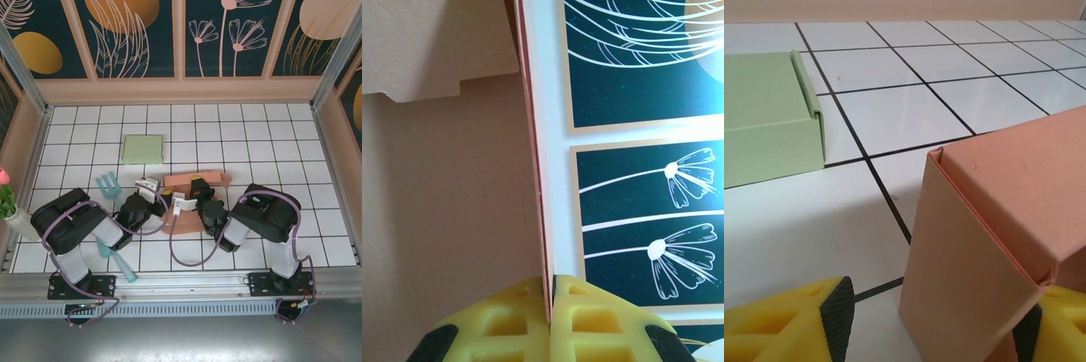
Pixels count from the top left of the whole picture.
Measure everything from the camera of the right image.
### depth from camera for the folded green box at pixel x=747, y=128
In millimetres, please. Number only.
175

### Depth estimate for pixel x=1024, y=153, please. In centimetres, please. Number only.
7.0

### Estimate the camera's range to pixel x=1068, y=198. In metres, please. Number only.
0.059

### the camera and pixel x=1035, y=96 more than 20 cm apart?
yes

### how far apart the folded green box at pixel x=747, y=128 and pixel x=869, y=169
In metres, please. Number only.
0.080

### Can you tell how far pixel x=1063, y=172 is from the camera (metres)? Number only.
0.066

